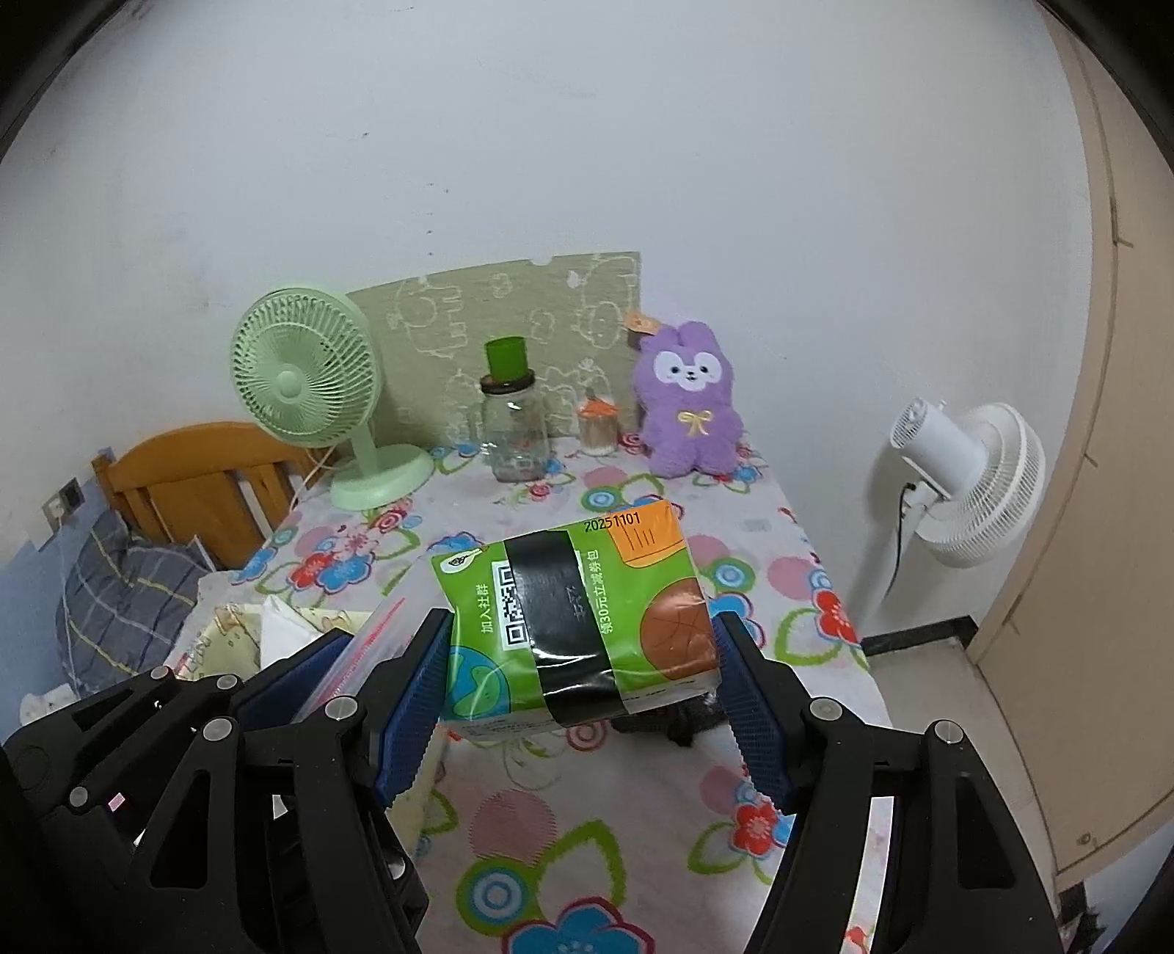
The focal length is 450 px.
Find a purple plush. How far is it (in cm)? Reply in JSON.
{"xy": [682, 379], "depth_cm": 57.0}
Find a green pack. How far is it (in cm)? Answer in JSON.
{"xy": [642, 650], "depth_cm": 10.6}
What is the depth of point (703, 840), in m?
0.221
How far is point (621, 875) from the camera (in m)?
0.207
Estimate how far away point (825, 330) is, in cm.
61.3
